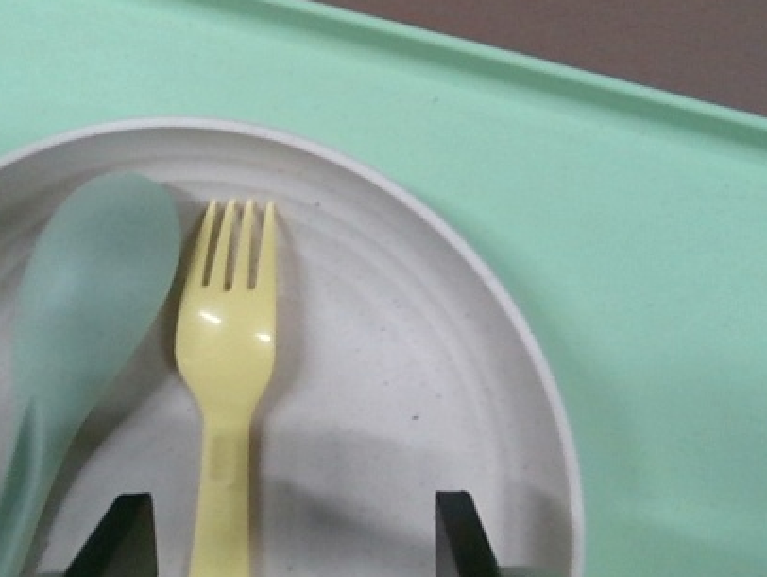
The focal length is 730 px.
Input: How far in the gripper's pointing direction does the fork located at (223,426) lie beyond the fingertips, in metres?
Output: 0.030 m
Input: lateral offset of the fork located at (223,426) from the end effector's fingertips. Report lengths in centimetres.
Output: 2.0 cm to the left
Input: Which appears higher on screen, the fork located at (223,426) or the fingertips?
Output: the fork located at (223,426)
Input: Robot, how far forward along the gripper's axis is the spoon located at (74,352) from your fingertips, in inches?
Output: 0.8 in
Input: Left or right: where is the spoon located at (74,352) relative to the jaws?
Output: left
